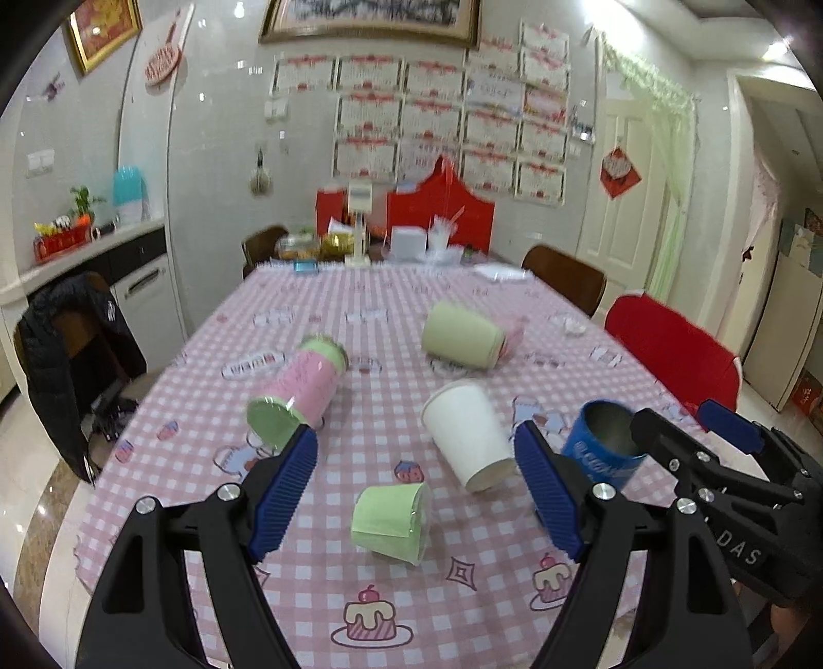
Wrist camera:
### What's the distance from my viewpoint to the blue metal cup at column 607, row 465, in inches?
Maybe 6.8 inches.

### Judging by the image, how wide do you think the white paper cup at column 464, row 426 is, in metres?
I'd estimate 0.059 metres.

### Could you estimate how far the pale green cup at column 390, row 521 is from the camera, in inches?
Its depth is about 7.2 inches.

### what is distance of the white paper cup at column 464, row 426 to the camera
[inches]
I'd estimate 10.6 inches.

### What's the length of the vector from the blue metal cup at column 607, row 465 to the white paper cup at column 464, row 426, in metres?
It's about 0.129 metres.

